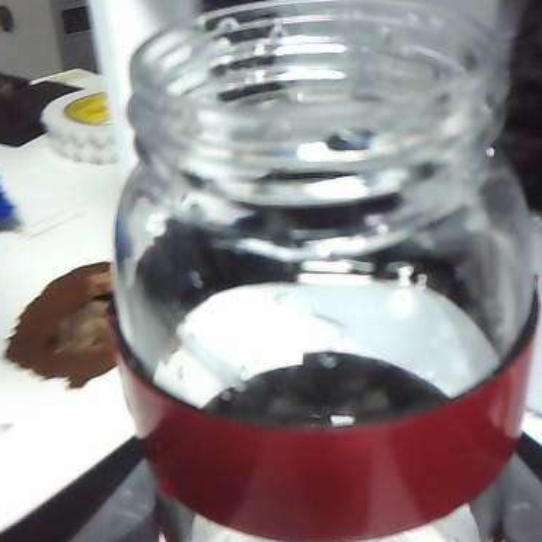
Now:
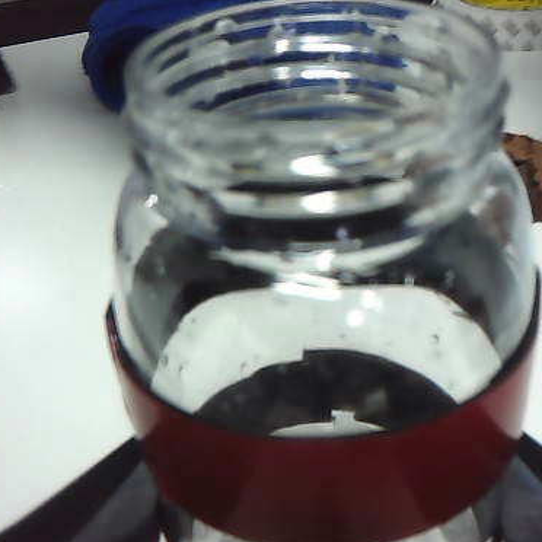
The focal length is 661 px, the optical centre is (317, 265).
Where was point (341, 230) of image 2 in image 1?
moved
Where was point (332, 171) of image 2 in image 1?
moved
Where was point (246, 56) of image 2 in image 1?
moved
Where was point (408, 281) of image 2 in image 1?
moved
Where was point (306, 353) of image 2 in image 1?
moved
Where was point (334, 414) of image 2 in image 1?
moved
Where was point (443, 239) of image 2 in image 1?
moved
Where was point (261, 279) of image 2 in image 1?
moved
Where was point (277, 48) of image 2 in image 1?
moved
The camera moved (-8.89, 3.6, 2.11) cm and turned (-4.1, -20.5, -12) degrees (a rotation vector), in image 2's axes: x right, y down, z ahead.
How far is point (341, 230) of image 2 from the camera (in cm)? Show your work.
Match in image 1: it moved, so can't triangulate
Depth by eye ≈ 7.2 cm
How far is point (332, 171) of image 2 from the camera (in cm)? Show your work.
Match in image 1: it moved, so can't triangulate
Depth by eye ≈ 7.0 cm
